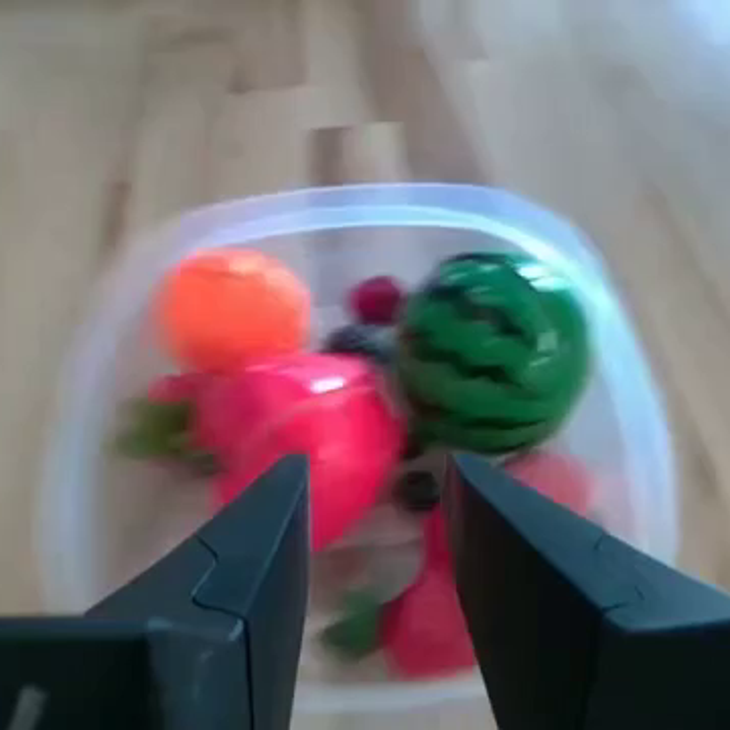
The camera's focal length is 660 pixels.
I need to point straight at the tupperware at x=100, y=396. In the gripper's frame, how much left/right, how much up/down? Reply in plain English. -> It's 3.7in left and 1.6in down in the gripper's frame.
